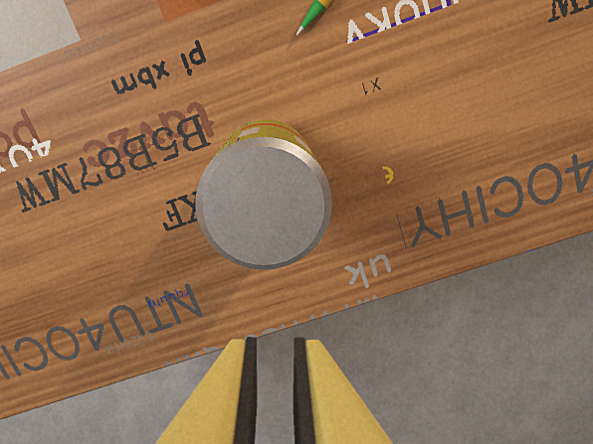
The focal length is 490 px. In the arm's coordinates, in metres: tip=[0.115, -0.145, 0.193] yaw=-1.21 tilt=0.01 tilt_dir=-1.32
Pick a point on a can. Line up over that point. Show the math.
Can: at (264, 197)
Where the gripper would land: (272, 207)
Error right in the picture ≈ -0.004 m
Error up in the picture ≈ 0.005 m
Picture right, in the arm's axes = (cos(yaw), sin(yaw)) = (cos(-1.21), sin(-1.21)) = (0.353, -0.936)
Picture up, in the arm's axes = (-sin(yaw), cos(yaw)) = (0.936, 0.353)
Move = error right * picture right + error up * picture up = -0.004 * (0.353, -0.936) + 0.005 * (0.936, 0.353) = (0.003, 0.006) m
New position = tip + move = (0.115, -0.145) + (0.003, 0.006) = (0.118, -0.139) m
Distance to move = sqrt(0.003^2 + 0.006^2) = 0.007 m
Already lined up (within 0.02 m)? 0.007 < 0.02, so yes
